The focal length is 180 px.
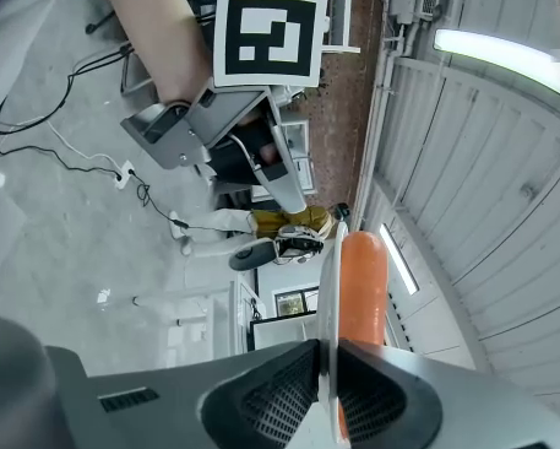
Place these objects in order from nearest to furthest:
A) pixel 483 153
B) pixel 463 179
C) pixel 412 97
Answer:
1. pixel 483 153
2. pixel 463 179
3. pixel 412 97

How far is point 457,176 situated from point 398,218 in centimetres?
108.7

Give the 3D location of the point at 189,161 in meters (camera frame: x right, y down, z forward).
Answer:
(-0.082, -0.057, 0.165)

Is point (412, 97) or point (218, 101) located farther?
point (412, 97)

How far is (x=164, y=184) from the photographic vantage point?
1725mm

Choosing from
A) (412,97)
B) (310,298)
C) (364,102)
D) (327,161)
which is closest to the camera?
(412,97)

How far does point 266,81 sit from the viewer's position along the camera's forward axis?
10.9 centimetres

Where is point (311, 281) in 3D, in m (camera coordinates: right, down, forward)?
(0.718, 1.335, 4.160)

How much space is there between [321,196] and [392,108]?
2021mm

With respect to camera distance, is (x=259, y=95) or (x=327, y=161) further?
(x=327, y=161)

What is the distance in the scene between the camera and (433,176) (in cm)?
174.6

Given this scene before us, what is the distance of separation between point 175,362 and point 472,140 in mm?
3248

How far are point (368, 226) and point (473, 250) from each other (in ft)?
9.23

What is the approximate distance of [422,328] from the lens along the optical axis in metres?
2.09

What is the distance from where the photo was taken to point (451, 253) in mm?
1524

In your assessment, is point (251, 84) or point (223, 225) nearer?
point (251, 84)

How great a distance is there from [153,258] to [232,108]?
165.4 centimetres

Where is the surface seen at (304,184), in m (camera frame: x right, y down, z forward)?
(0.293, -0.500, 2.301)

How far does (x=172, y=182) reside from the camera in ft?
6.10

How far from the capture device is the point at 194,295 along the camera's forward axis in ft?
3.44

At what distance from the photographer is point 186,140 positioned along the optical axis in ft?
0.49

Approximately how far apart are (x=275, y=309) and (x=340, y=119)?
3.86m

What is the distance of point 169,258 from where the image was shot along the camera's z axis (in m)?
1.61
